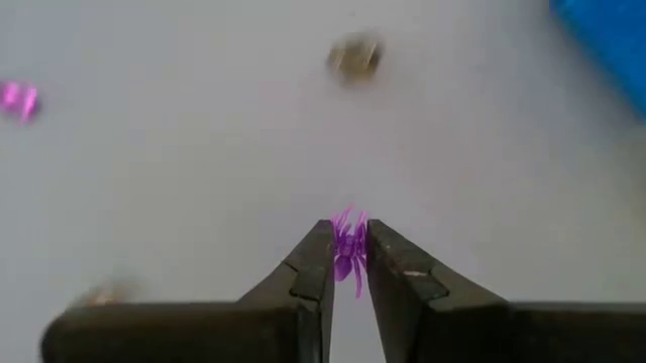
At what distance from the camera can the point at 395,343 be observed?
8.3 centimetres

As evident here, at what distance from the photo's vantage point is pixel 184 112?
162 mm

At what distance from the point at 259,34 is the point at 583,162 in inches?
7.03

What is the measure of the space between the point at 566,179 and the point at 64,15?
26.7cm

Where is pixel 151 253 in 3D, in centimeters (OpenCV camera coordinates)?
(-8.3, 3.6, 16.0)

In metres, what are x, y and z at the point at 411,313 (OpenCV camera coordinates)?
(0.019, 0.028, 0.069)

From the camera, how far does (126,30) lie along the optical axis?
0.533ft

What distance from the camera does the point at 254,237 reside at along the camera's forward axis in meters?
0.162

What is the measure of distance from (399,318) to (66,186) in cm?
16.8

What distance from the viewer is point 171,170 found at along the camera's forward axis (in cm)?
16.1

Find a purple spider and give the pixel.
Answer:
[349,247]

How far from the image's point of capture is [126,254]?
6.27 inches

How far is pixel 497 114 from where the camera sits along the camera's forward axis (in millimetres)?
167

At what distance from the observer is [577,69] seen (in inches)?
6.66

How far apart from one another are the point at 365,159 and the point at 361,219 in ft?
0.098
